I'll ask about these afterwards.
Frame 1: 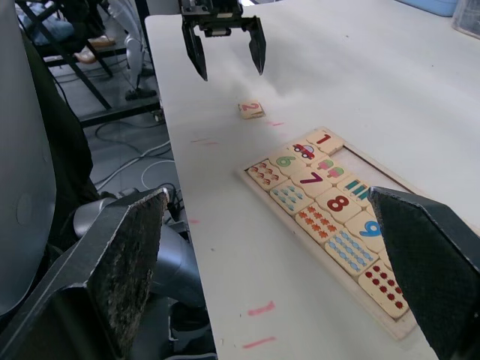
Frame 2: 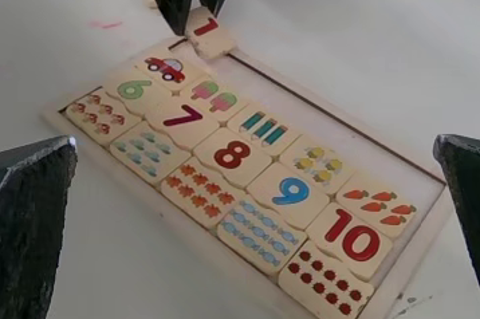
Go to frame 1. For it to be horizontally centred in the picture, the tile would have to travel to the left.
